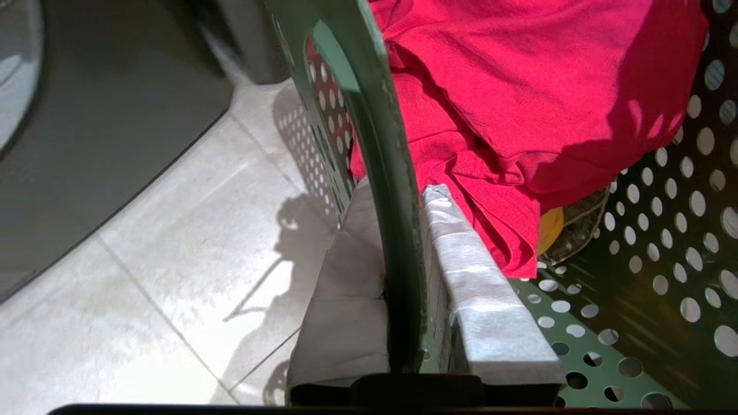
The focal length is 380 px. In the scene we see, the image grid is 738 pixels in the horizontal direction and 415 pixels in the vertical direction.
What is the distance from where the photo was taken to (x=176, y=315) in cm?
58.1

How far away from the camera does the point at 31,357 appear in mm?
629

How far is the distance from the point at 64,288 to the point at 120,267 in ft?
0.421

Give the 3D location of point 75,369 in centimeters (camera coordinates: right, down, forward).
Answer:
(-48.2, 26.3, 61.0)

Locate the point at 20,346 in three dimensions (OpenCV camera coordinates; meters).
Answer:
(-0.596, 0.234, 0.636)

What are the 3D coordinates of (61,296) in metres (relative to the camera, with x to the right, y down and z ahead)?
(-0.536, 0.151, 0.646)

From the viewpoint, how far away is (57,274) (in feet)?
2.143

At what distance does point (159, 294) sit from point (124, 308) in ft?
0.224

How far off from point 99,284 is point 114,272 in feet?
0.122

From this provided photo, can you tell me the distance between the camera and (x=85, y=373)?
60.5cm

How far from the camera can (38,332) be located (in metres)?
0.635

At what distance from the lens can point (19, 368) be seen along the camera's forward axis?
2.063 feet

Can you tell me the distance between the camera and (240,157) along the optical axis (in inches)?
24.24

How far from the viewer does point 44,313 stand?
0.638 metres

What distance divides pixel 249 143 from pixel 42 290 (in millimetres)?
465

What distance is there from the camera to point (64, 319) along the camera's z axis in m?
0.630
